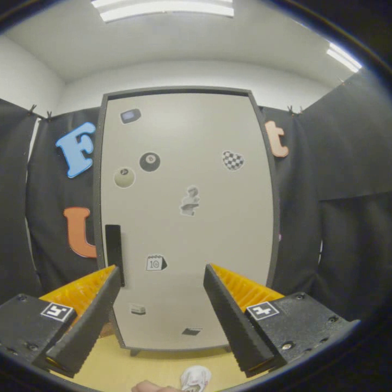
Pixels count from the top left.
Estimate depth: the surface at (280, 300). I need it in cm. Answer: Approximately 7.4 cm
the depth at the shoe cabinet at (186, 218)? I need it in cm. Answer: Approximately 34.3 cm
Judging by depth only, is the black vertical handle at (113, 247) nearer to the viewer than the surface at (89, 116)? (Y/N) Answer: Y
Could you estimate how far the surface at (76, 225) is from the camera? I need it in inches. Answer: Approximately 31.9 in
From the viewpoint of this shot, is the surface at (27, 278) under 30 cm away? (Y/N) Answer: N
